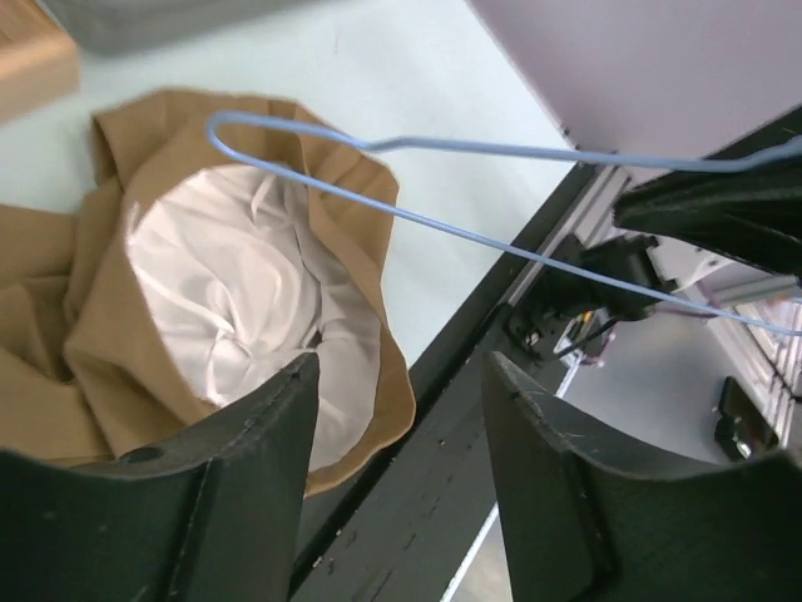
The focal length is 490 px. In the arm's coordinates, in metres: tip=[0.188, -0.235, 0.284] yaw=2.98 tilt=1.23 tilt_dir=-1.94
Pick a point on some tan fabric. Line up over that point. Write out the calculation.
Tan fabric: pixel (93, 389)
Spot straight below the gripper: (219, 418)
Offset right in the image ≈ -0.084 m
Offset up in the image ≈ 0.008 m
Image right, in the arm's axes = (cos(yaw), sin(yaw)) = (cos(2.98), sin(2.98)) = (-0.987, 0.161)
Image up, in the arm's axes = (-sin(yaw), cos(yaw)) = (-0.161, -0.987)
Move = offset right × image right + offset up × image up = -0.084 × (-0.987, 0.161) + 0.008 × (-0.161, -0.987) = (0.082, -0.021) m
New position = tip + move = (0.188, -0.235) + (0.082, -0.021) = (0.270, -0.256) m
Length of the move = √(0.082² + (-0.021)²) = 0.085 m
Lined up before the move (within 0.02 m)? 0.085 ≥ 0.02, so no
